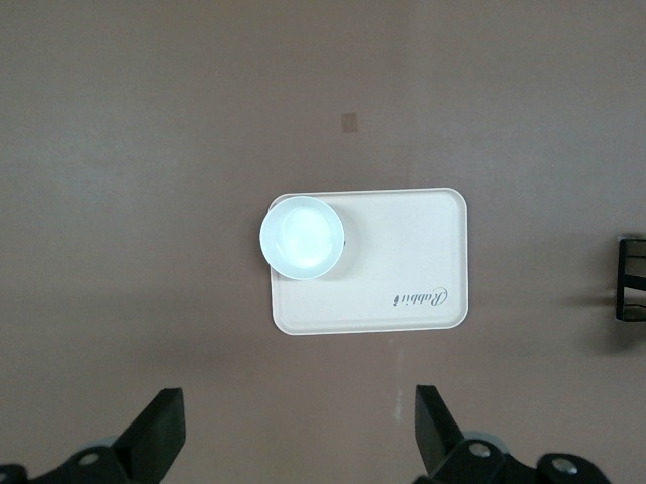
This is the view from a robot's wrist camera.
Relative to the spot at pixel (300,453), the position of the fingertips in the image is higher.
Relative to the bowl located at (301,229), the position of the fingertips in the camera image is lower.
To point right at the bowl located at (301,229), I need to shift 2.8 cm to the left and 5.0 cm up.
